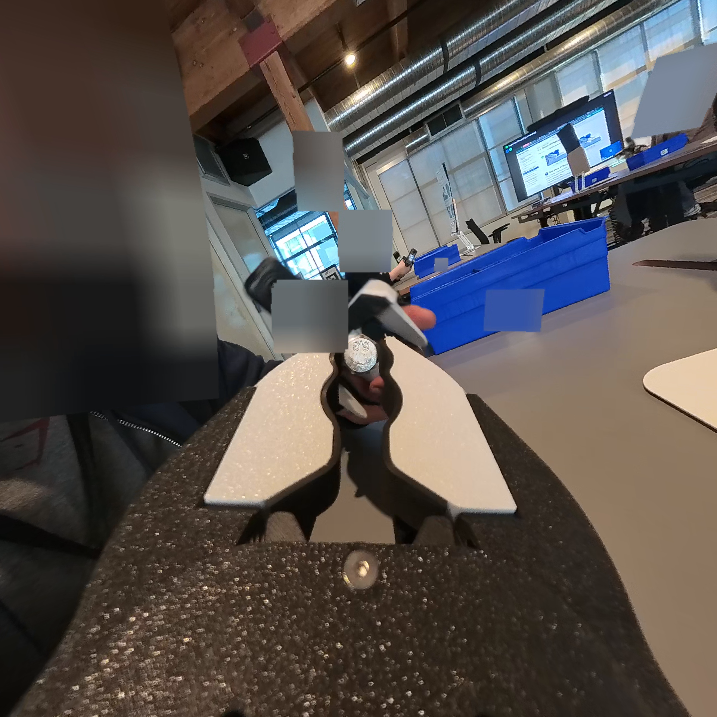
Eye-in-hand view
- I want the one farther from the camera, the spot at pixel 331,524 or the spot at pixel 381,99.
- The spot at pixel 381,99 is the farther one.
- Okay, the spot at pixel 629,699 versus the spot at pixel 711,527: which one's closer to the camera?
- It's the spot at pixel 629,699.
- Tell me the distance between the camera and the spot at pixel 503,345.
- Approximately 42.6 centimeters.
